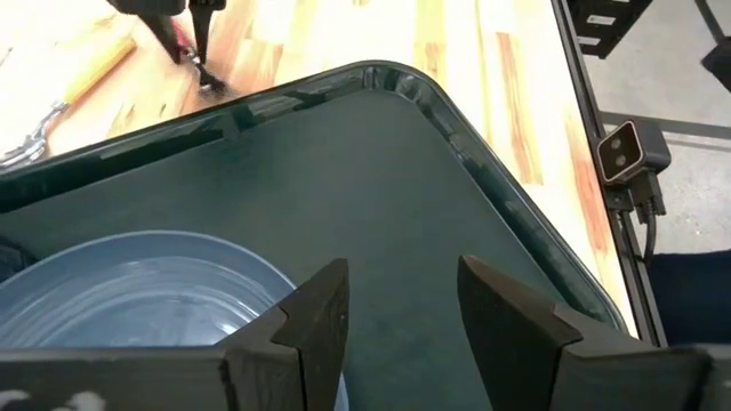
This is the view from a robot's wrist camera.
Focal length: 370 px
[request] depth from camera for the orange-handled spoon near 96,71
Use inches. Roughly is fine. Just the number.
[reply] 14
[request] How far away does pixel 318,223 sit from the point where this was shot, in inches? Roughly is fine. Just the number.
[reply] 12
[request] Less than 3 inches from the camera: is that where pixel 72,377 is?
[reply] Yep
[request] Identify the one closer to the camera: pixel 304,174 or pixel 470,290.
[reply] pixel 470,290
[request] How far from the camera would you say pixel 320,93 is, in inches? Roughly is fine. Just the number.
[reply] 14
